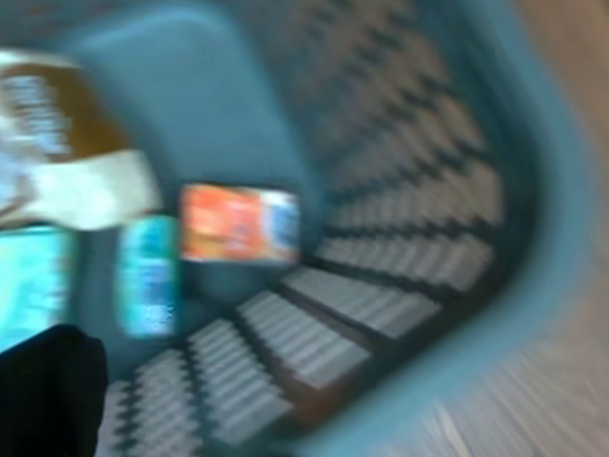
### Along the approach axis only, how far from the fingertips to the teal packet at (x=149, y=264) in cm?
22.5

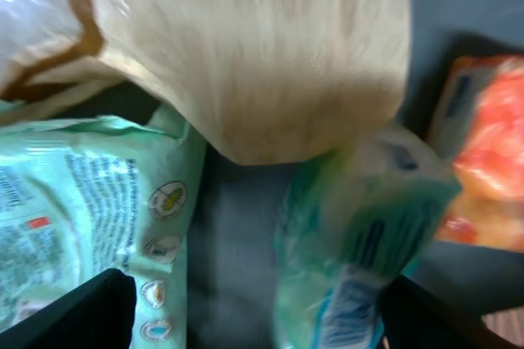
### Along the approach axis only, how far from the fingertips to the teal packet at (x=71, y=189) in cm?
1.1

